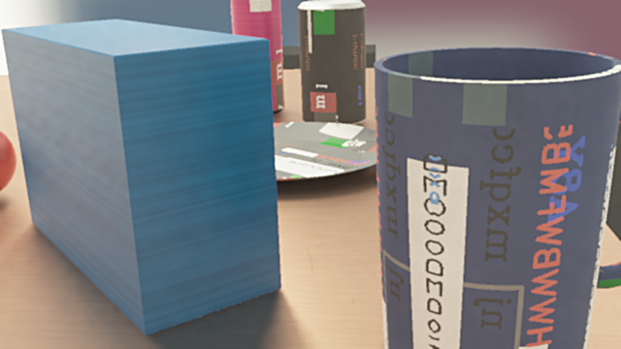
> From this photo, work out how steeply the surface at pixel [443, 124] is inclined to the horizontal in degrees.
89°
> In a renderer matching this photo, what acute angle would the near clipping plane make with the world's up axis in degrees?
17°
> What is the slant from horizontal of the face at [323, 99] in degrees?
90°
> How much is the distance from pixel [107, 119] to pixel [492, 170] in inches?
7 in
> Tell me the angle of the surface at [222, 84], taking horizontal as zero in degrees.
90°
